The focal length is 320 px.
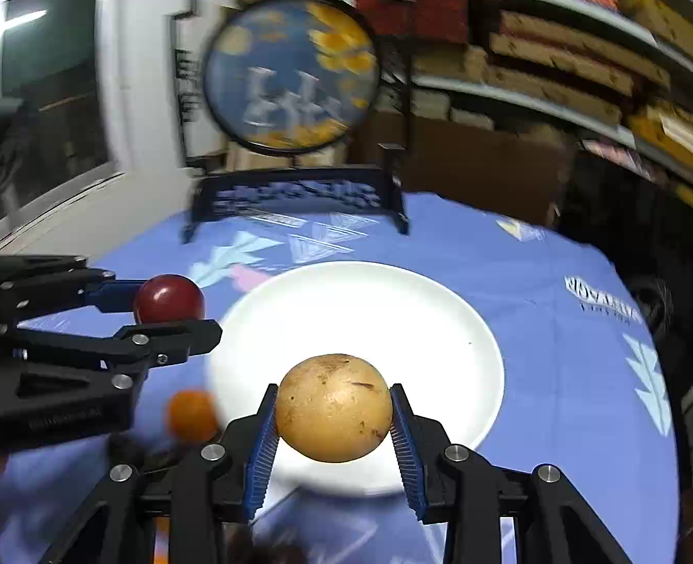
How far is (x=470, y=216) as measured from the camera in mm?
603

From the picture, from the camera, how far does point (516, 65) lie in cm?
83.0

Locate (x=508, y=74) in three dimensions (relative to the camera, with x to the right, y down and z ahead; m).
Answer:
(0.573, -0.748, 0.844)

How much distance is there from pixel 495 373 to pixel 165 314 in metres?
0.250

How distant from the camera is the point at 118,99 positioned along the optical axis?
3.024 feet

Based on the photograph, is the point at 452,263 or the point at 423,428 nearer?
the point at 423,428

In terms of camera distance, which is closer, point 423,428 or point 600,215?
point 423,428

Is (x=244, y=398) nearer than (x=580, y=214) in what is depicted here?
Yes

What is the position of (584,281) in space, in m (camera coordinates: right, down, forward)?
(0.380, -0.010, 0.404)

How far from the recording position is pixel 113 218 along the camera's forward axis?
1.098m

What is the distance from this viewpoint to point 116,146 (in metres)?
1.041

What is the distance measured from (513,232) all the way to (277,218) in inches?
17.68

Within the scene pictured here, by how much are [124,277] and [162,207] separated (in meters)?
1.096

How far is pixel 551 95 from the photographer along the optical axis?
80.5 centimetres

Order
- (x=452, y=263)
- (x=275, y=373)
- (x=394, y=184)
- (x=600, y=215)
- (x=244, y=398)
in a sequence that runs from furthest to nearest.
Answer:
(x=600, y=215) → (x=394, y=184) → (x=452, y=263) → (x=275, y=373) → (x=244, y=398)

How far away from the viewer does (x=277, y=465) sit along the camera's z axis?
0.173 m

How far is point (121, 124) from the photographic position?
0.995m

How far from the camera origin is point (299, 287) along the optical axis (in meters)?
0.346

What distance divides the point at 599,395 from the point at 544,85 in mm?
1077

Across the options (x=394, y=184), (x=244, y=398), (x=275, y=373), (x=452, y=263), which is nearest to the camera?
(x=244, y=398)

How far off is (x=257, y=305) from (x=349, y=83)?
38.5cm

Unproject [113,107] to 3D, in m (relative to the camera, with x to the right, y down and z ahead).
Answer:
(-0.977, -0.783, 0.935)

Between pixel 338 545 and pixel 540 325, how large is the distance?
32.1 cm
